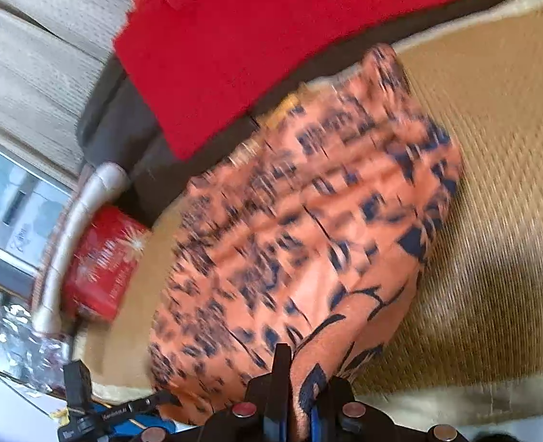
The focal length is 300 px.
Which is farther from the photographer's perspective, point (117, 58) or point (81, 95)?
point (81, 95)

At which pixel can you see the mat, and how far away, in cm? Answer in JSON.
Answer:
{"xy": [529, 174], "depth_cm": 15.6}

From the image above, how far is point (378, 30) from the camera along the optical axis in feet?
1.358

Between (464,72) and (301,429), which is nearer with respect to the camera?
(301,429)

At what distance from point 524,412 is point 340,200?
22.5cm

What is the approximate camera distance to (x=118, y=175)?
0.795 metres

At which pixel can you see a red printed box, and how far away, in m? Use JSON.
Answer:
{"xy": [107, 266], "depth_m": 0.720}

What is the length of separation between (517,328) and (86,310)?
885 mm

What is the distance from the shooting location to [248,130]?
0.638 m

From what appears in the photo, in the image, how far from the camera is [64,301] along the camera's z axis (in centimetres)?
62.5

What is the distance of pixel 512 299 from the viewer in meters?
0.144

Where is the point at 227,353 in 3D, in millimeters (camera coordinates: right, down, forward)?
(-51, 146, 304)

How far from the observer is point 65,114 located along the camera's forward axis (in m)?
1.011

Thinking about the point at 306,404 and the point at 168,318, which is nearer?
the point at 306,404

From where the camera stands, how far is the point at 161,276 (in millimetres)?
582

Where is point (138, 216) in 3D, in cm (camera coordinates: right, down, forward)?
(-43.9, -2.7, 91.4)

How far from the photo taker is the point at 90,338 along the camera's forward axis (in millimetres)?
759

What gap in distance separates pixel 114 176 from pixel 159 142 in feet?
0.569

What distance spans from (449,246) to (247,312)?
20.1 centimetres
